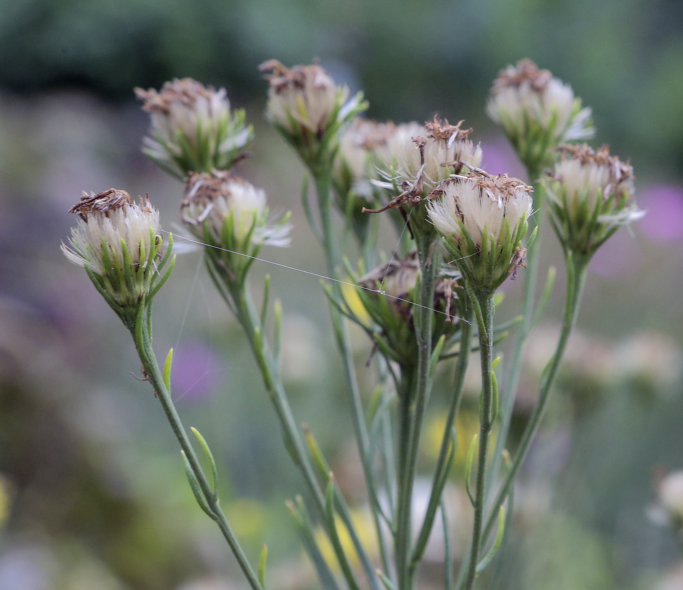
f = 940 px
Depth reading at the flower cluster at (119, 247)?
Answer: 3.7 in
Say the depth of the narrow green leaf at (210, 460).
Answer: 3.7 in
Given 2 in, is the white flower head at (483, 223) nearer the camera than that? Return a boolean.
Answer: false
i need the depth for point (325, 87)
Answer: 4.9 in
